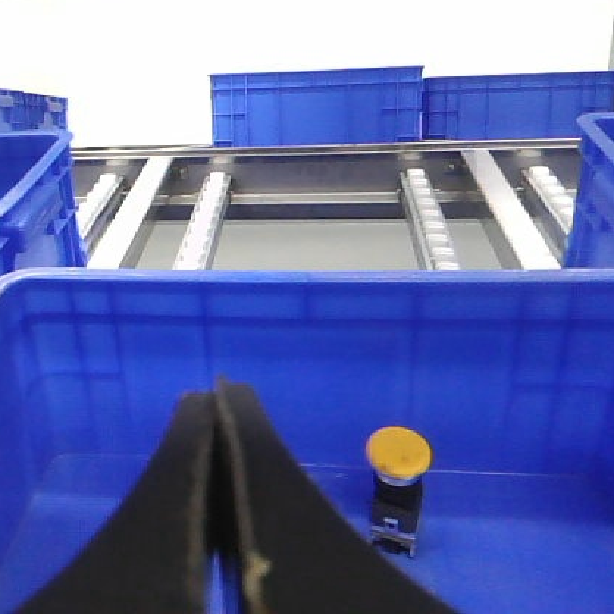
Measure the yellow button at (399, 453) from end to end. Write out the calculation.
Real size ≈ 3.7 cm
Opposite edges: (366, 453), (431, 453)
Size in pixels = 431 - 366 = 65 px
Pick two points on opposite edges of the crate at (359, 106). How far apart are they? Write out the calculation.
Real size ≈ 37.9 cm
Opposite edges: (213, 111), (420, 103)
Size in pixels = √((420 - 213)² + (111 - 103)²) = 207 px
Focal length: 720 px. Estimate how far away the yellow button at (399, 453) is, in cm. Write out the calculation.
Depth = focal length × real size / size in pixels = 720 × 3.7 / 65 = 41.0 cm
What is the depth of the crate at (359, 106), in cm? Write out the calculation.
Depth = focal length × real size / size in pixels = 720 × 37.9 / 207 = 131.8 cm
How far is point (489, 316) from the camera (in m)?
0.448
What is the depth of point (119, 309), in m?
0.482
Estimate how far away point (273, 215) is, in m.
1.071
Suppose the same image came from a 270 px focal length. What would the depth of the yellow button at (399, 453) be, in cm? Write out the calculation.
Depth = focal length × real size / size in pixels = 270 × 3.7 / 65 = 15.4 cm
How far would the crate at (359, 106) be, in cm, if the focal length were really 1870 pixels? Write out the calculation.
Depth = focal length × real size / size in pixels = 1870 × 37.9 / 207 = 342.4 cm
